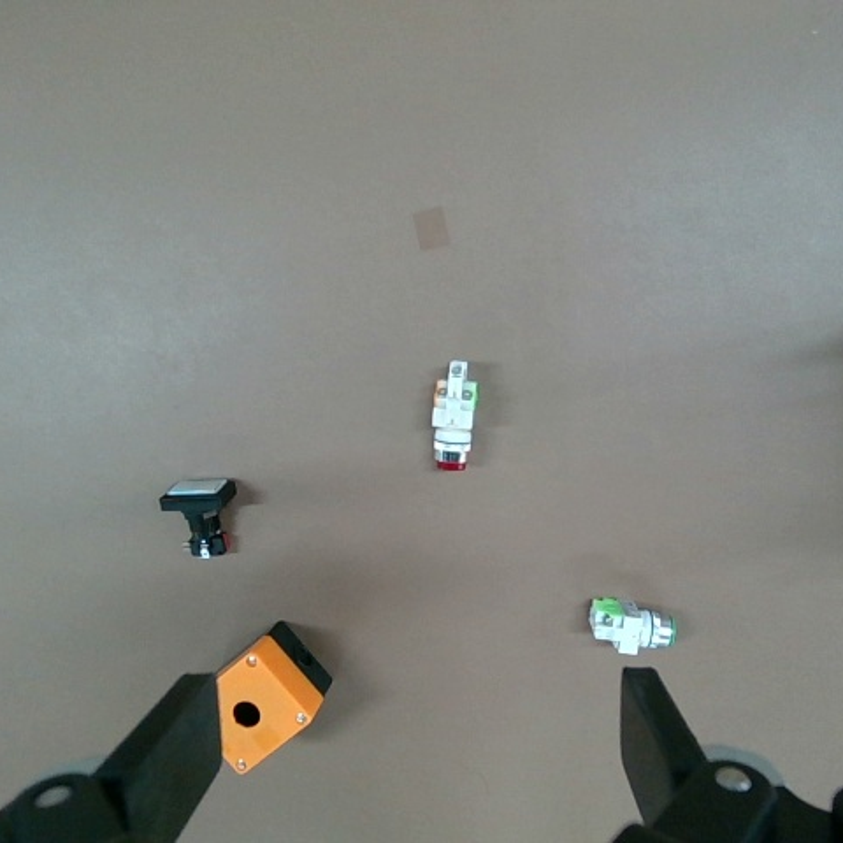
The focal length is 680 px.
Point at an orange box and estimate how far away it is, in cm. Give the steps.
Location: (267, 701)
Endpoints: (232, 663), (292, 736)
Size in pixels = √((292 - 232)² + (736 - 663)²) = 94 px
Real size ≈ 7.2 cm
Depth = focal length · real size / size in pixels = 680 · 7.2 / 94 = 52.1 cm
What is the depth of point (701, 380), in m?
0.523
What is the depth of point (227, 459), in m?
0.556
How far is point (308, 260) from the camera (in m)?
0.530
